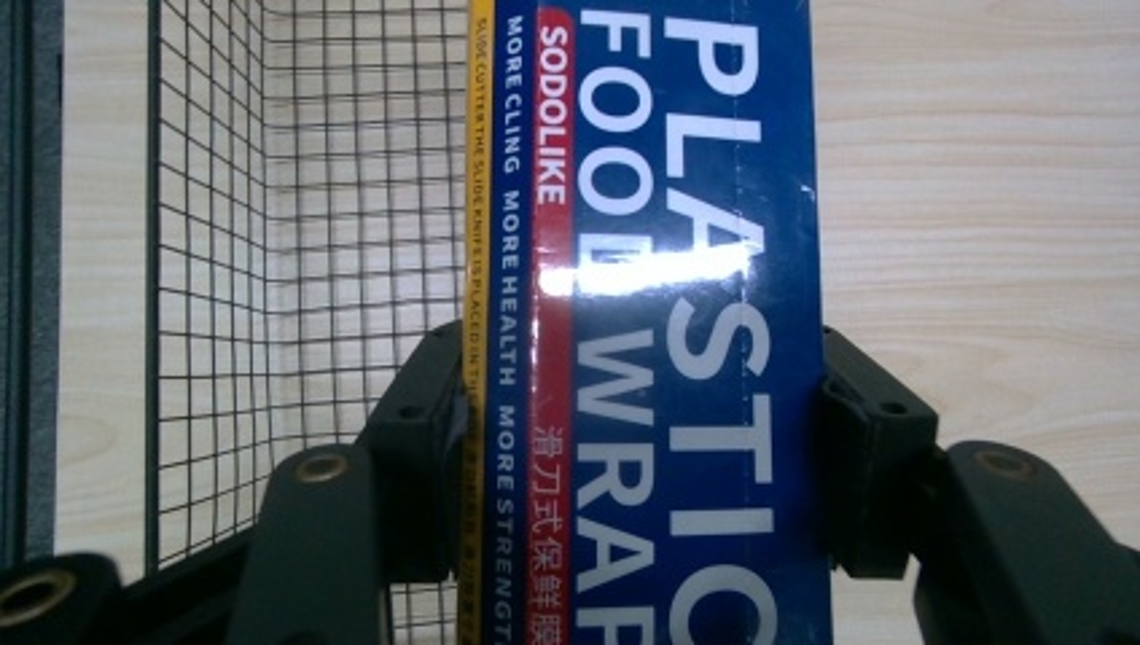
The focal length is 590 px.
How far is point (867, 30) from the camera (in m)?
0.267
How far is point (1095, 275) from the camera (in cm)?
26.1
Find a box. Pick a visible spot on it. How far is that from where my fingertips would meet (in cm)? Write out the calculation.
Where the fingertips would meet: at (620, 361), depth: about 11.4 cm
Box: at (643, 356), depth: about 8.0 cm
Ahead = object depth - fingertip depth = 8.0 - 11.4 = -3.4 cm
Right of the fingertips: about 0.0 cm
Down from the fingertips: about -0.3 cm
Total distance = sqrt(ahead^2 + right^2 + down^2) = sqrt((-3.4)^2 + 0.0^2 + (-0.3)^2) = 3.4 cm
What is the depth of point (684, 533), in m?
0.077
